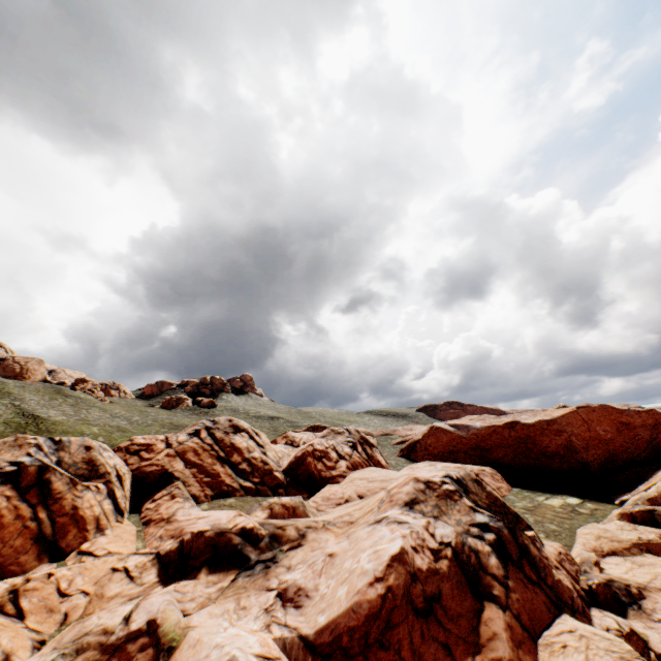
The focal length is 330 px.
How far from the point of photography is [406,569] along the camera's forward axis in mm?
12328

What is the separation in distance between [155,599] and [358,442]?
1136 inches

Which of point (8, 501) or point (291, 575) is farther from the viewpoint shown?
point (8, 501)

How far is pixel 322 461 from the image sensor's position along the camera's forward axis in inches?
1433

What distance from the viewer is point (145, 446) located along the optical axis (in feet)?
107

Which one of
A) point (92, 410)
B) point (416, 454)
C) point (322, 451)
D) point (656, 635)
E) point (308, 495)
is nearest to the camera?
point (656, 635)

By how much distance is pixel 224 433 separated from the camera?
36.0m

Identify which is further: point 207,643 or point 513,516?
point 513,516

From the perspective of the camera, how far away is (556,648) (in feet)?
38.5

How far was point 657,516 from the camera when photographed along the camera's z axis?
25531 mm

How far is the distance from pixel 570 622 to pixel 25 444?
31.9 m

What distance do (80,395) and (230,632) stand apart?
70.2 m

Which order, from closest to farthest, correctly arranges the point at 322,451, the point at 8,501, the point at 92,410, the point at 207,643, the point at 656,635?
1. the point at 207,643
2. the point at 656,635
3. the point at 8,501
4. the point at 322,451
5. the point at 92,410

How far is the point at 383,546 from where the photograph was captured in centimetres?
1334

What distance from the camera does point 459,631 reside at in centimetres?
1184

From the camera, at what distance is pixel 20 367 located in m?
67.5

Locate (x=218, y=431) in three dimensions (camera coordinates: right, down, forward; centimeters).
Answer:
(-1215, 1092, 3584)

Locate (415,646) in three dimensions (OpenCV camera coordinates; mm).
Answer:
(2802, 10375, 10867)

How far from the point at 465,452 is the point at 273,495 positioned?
99.7 feet

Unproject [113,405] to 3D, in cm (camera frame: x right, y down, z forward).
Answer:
(-4428, 1525, 6731)

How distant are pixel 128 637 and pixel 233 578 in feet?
17.3

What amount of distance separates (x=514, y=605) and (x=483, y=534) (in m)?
2.82

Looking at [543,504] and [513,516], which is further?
[543,504]
